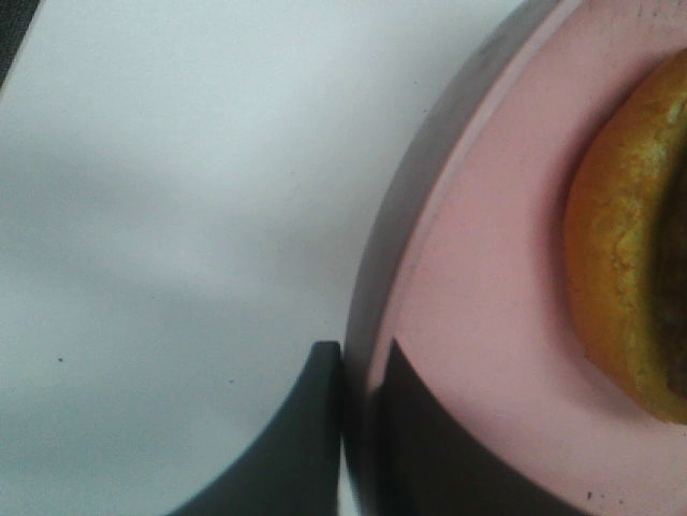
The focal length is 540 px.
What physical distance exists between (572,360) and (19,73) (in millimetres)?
163

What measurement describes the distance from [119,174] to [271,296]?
66 millimetres

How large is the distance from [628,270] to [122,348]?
0.498ft

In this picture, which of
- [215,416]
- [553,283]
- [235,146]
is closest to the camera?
[553,283]

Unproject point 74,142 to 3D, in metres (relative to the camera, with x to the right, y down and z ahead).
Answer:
(-0.076, -0.027, 0.154)

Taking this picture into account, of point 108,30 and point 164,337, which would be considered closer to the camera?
point 108,30

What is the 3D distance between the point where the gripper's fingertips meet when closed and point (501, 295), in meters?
0.04

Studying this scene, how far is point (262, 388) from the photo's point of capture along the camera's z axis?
0.21 m

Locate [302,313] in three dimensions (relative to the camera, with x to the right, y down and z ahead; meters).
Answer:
(-0.016, 0.028, 0.202)

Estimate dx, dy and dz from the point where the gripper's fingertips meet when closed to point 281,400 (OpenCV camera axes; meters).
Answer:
(-0.025, 0.032, 0.091)

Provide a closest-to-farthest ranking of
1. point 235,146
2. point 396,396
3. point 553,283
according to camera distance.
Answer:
1. point 396,396
2. point 553,283
3. point 235,146

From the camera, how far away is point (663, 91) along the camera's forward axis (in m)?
0.12

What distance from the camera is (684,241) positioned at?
0.12 meters

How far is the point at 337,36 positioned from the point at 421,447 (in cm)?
13.7

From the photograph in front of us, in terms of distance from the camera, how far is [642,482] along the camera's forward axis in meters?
0.15

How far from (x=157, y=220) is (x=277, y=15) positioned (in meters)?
0.07

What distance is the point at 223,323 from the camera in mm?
190

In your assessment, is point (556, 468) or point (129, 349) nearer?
point (556, 468)

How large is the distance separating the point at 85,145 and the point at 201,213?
3.9 centimetres

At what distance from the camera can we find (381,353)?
0.09 meters

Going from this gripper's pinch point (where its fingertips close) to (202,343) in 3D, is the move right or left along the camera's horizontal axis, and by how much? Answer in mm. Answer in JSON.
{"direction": "left", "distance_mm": 50}

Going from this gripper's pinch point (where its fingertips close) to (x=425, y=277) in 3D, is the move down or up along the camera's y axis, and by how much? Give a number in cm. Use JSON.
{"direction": "up", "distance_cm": 2.3}

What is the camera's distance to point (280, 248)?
0.19 meters

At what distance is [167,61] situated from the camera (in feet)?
0.52

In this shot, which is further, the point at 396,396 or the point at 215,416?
the point at 215,416

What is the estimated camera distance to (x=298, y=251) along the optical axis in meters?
0.19

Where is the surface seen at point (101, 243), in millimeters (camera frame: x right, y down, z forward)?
(-74, 1, 166)
